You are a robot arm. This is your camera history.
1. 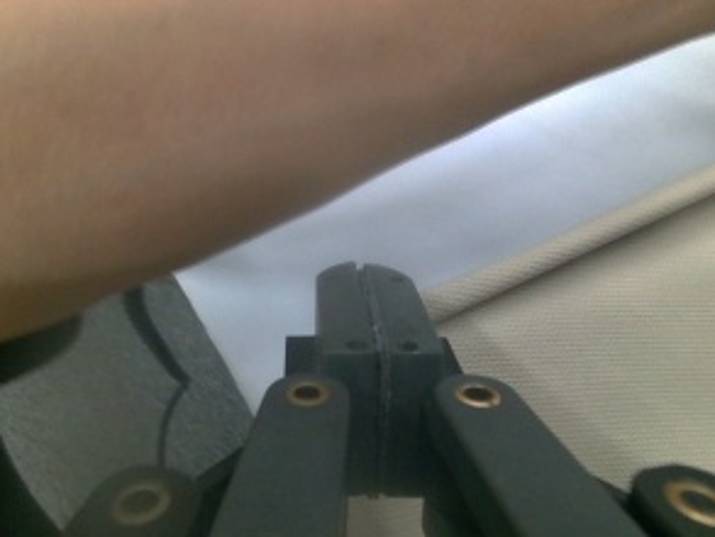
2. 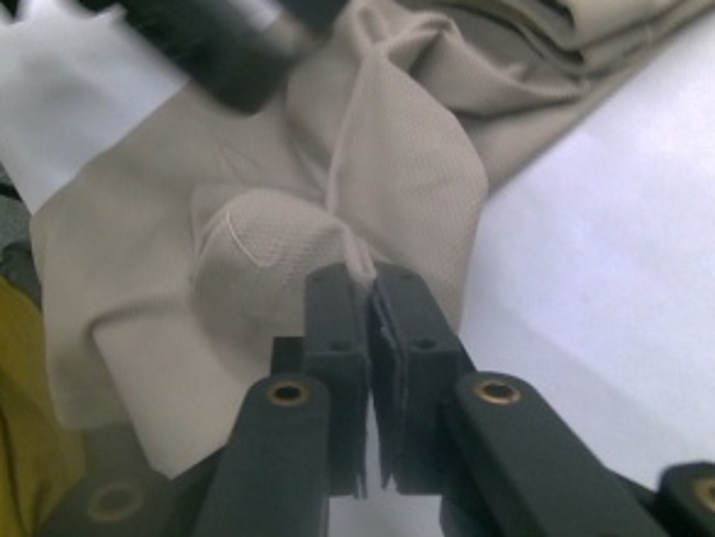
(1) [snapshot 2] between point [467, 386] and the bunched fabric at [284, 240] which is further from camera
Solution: bunched fabric at [284, 240]
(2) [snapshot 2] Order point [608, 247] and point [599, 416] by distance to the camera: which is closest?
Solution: point [599, 416]
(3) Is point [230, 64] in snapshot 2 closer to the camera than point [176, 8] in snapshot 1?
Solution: no
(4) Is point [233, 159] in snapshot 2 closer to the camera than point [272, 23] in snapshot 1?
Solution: no
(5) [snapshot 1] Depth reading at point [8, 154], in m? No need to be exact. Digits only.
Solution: 0.08
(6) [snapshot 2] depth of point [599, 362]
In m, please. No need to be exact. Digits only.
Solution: 0.13
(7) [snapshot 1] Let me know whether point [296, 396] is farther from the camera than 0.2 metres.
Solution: no
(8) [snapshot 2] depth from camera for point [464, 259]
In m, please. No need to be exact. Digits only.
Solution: 0.12
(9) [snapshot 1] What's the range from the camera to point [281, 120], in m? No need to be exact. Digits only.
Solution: 0.09
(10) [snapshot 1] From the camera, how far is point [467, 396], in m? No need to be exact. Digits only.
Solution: 0.07
